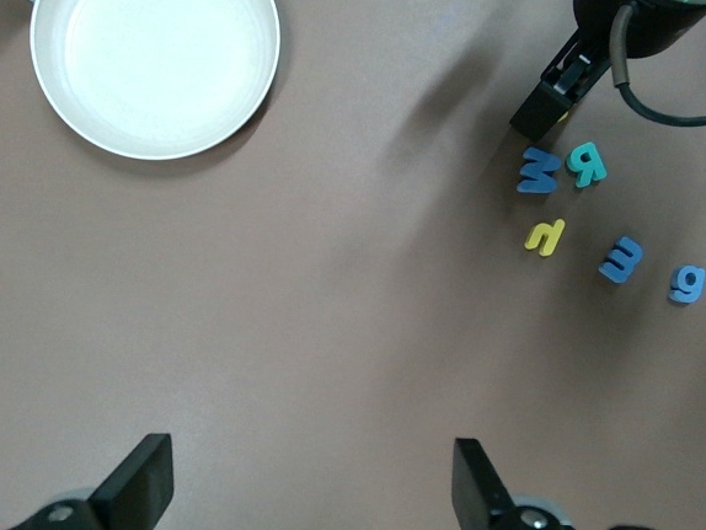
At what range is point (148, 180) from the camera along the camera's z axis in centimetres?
40.4

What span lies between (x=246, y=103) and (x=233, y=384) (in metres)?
0.235

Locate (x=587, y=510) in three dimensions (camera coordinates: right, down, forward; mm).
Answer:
(205, 215, 410)

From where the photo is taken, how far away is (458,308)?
1.356ft

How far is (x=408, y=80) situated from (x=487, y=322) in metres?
0.222

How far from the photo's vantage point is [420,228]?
1.363ft

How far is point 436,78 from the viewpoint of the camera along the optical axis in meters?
0.424

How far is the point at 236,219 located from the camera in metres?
0.407

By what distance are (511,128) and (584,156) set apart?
0.070 m

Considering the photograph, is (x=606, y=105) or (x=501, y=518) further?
(x=606, y=105)

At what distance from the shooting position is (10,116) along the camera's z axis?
400 mm

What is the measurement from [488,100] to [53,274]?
40.4 cm

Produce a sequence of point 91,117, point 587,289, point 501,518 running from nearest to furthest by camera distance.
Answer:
point 501,518 < point 91,117 < point 587,289

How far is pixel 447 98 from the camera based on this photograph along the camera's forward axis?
42.4 cm

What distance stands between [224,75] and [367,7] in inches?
5.46

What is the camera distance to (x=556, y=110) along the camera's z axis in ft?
1.146

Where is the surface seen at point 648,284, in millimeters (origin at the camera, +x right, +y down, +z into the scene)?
(262, 18, 425)

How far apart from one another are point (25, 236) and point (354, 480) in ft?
1.140

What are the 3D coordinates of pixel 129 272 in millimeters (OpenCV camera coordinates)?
(-189, 6, 398)

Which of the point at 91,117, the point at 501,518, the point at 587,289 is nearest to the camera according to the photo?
the point at 501,518

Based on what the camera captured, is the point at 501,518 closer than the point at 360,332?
Yes

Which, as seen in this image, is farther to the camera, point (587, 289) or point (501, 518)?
point (587, 289)

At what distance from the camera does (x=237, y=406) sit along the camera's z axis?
15.63 inches
